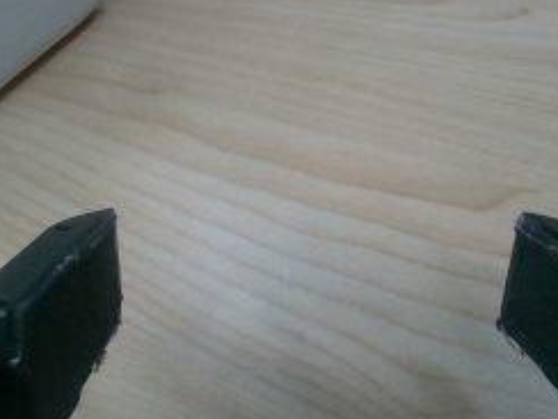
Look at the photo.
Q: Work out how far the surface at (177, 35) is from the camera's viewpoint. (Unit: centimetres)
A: 22.0 cm.
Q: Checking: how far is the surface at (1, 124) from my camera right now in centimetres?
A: 19.3 cm.
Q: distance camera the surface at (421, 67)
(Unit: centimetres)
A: 19.0 cm.
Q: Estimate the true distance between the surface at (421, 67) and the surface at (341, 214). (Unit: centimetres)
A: 7.6 cm.
